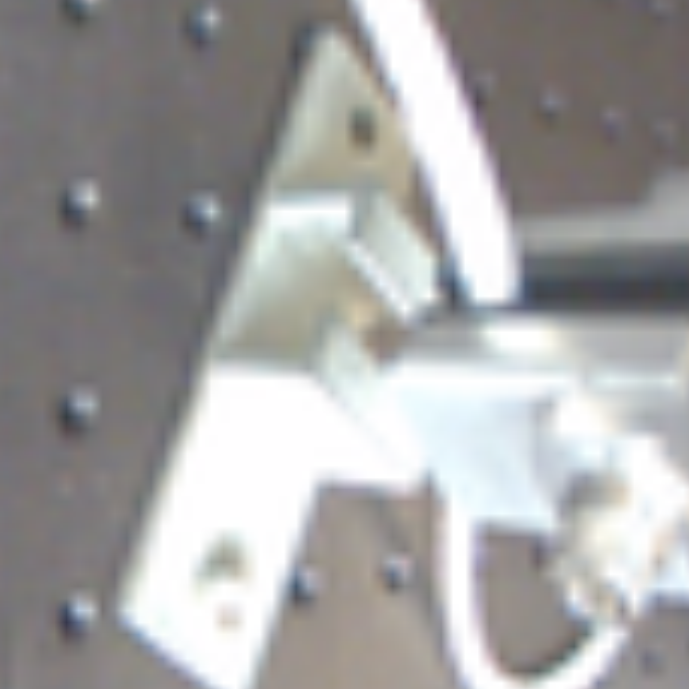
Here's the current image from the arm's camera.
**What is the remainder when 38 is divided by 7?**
The remainder is 3.

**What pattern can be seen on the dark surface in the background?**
Rows of small round dots or holes

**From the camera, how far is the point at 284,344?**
0.199 meters

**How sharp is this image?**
It is blurry and low in detail.

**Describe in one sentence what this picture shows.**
A blurry close-up shows a pale angled bracket with holes in it, next to white cable-like strips and other pale hardware, in front of a dark surface dotted with holes.

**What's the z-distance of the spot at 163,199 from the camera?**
0.203 meters

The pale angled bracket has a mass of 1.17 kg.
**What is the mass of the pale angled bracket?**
The pale angled bracket has a mass of 1.17 kg.

